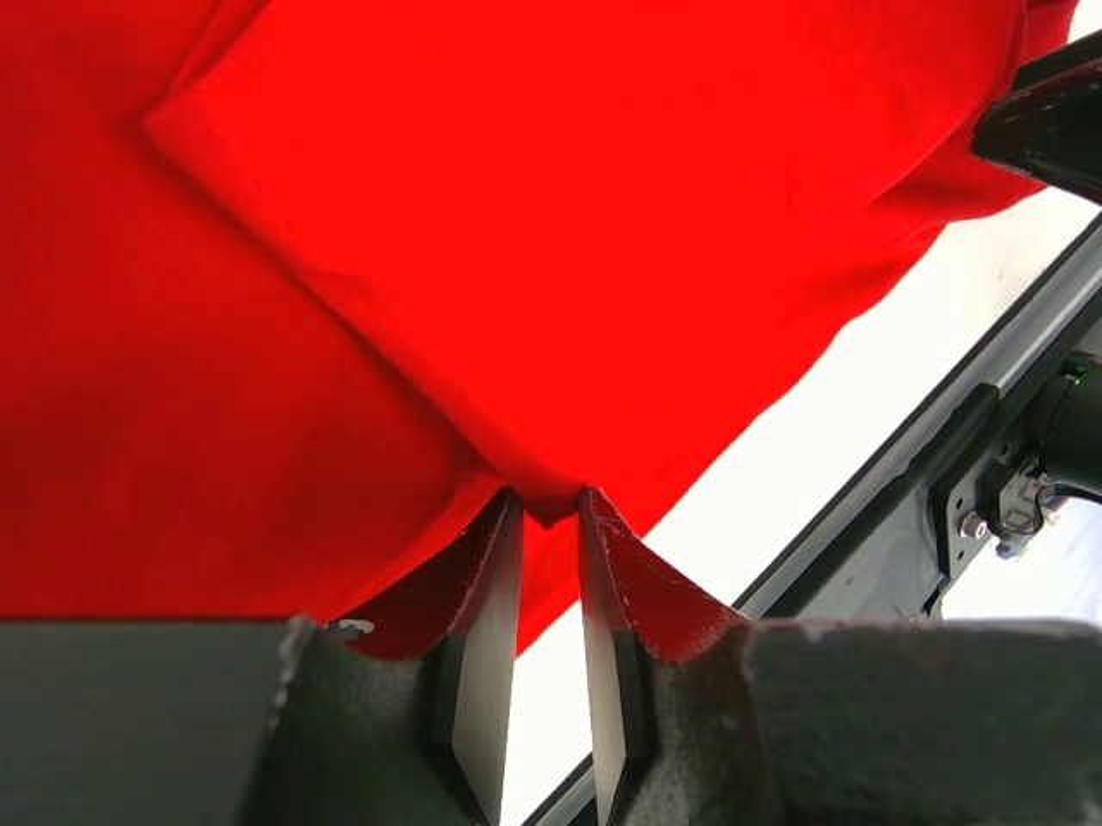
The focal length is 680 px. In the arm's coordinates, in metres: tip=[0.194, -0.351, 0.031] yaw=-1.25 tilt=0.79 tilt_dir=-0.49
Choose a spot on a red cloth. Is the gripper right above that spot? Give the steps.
Red cloth: at (353, 265)
Going straight down, the gripper lands at: (542, 497)
Offset right in the picture: about -0.036 m
Offset up in the picture: about 0.054 m
Picture right, in the arm's axes = (cos(yaw), sin(yaw)) = (cos(-1.25), sin(-1.25)) = (0.315, -0.949)
Picture up, in the arm's axes = (-sin(yaw), cos(yaw)) = (0.949, 0.315)
Move = offset right * picture right + offset up * picture up = -0.036 * (0.315, -0.949) + 0.054 * (0.949, 0.315) = (0.040, 0.051) m
Target = tip + move = (0.194, -0.351) + (0.040, 0.051) = (0.234, -0.300) m
Length of the move = sqrt(0.040^2 + 0.051^2) = 0.065 m
Lined up (within 0.02 m)? 0.065 >= 0.02, so no
